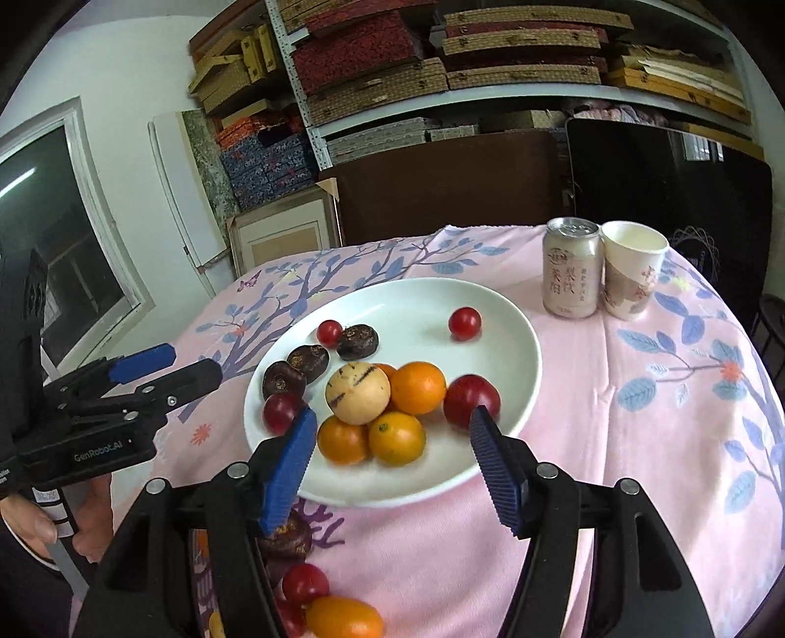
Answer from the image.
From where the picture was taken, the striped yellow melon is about 17 cm away.
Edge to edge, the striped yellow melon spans 4 cm.
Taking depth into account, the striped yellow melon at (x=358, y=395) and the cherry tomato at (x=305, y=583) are 12 cm apart.
